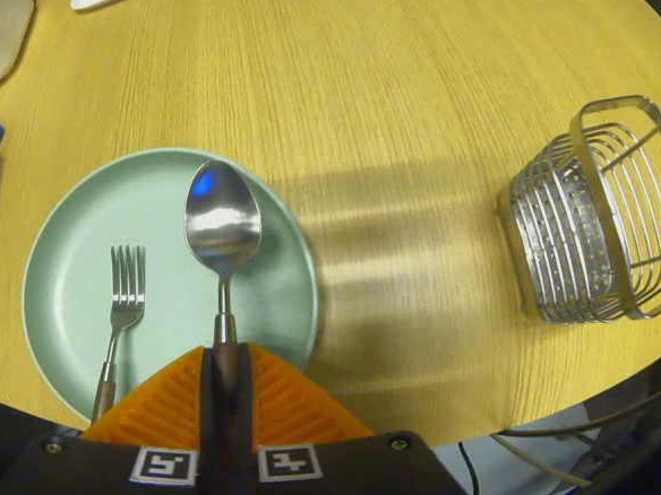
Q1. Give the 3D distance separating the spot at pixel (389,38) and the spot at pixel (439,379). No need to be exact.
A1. About 28 centimeters apart.

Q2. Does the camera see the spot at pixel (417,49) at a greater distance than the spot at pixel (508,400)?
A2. Yes.

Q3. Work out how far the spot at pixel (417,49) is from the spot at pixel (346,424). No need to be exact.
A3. About 28 centimeters, straight-line.

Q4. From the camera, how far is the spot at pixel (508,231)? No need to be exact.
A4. The depth is 20 centimeters.

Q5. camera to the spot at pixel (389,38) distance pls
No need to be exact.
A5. Roughly 25 centimeters.

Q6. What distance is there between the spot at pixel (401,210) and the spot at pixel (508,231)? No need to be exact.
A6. approx 7 centimeters

